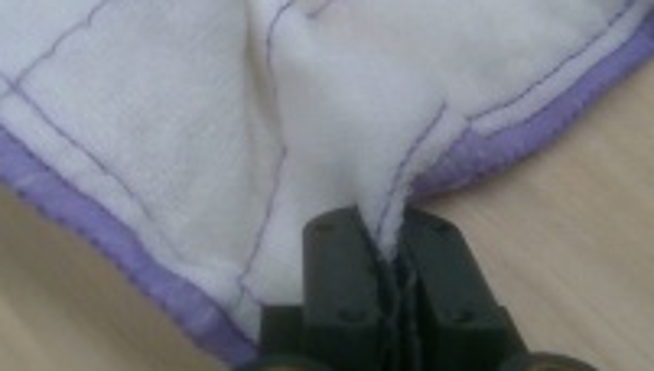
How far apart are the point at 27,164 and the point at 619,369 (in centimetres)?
10.4

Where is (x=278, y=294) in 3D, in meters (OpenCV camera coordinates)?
(-0.007, 0.016, 0.104)

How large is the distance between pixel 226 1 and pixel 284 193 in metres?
0.043

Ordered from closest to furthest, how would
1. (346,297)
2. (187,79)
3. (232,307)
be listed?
(346,297) → (232,307) → (187,79)

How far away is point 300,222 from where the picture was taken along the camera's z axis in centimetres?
10.9

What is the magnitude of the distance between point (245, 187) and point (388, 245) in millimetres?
31

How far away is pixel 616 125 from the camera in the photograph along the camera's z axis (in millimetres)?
139

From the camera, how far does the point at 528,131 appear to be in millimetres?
129

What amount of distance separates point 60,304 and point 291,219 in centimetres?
4.7

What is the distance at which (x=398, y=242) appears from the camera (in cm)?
9.8

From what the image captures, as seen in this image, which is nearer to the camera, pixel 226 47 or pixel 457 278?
pixel 457 278

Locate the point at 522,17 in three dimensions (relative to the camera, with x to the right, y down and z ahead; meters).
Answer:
(0.036, -0.031, 0.132)

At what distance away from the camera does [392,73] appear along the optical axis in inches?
4.57

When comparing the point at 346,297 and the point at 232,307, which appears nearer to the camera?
the point at 346,297

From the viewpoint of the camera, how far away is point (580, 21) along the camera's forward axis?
0.438ft

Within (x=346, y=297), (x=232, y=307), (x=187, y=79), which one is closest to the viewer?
(x=346, y=297)

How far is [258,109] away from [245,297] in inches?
1.35

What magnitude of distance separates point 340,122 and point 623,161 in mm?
61

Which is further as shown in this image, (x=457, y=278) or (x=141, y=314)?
(x=141, y=314)

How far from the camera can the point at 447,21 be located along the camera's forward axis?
12.8 cm

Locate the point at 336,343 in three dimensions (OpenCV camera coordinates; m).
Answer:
(0.001, 0.017, 0.075)

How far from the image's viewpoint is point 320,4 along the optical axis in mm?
130

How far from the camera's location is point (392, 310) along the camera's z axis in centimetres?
8.7
